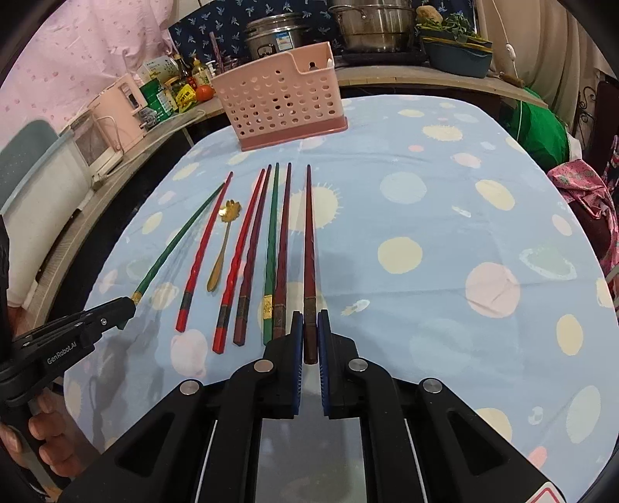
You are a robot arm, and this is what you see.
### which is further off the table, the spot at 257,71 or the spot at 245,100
the spot at 257,71

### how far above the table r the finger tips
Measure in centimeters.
2.9 centimetres

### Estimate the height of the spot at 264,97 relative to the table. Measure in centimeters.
8.0 centimetres

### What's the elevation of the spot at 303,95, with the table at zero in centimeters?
6.8 centimetres

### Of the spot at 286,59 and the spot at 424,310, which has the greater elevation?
the spot at 286,59

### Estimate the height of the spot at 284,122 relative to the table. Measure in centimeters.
3.1 centimetres

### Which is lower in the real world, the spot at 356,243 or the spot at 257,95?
the spot at 356,243

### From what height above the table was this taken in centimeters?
15.1 centimetres

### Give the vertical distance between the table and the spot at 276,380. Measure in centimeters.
7.6 centimetres

